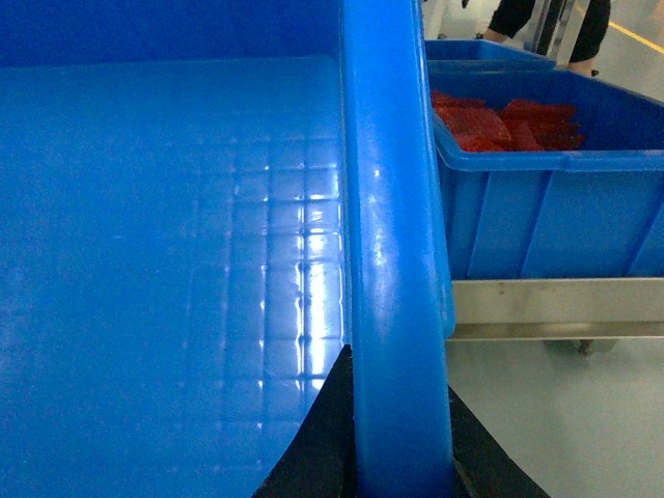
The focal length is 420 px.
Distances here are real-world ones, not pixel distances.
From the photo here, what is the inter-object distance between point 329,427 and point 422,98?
2.60 inches

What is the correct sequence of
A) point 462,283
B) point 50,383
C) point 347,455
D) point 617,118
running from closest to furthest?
point 347,455
point 50,383
point 462,283
point 617,118

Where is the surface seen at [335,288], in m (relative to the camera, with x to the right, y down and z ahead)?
(-0.002, 0.018, 0.233)

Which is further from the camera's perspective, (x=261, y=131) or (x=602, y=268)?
(x=602, y=268)

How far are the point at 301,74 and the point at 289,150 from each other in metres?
0.06

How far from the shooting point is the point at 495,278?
0.55 meters

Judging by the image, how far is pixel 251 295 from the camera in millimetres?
234

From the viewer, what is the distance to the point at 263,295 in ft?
0.77

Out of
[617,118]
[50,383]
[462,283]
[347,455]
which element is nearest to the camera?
[347,455]

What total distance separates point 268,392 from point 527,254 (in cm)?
41.9

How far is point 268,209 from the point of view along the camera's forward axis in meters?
0.25

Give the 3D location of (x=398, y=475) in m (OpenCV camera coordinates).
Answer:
(0.009, 0.034, 0.065)

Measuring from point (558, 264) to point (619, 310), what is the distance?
0.10m

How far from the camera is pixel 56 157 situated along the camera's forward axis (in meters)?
0.27

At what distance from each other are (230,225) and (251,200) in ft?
0.07

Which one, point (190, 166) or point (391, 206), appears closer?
point (391, 206)

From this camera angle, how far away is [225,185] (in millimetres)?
258

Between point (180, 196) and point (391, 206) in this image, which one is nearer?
point (391, 206)

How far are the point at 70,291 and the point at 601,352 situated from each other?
3.263ft

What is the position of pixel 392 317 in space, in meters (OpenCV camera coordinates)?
(0.009, 0.010, 0.072)

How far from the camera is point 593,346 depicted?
881 mm

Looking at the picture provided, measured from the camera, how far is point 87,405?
0.711 ft

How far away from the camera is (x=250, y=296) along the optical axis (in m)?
0.23
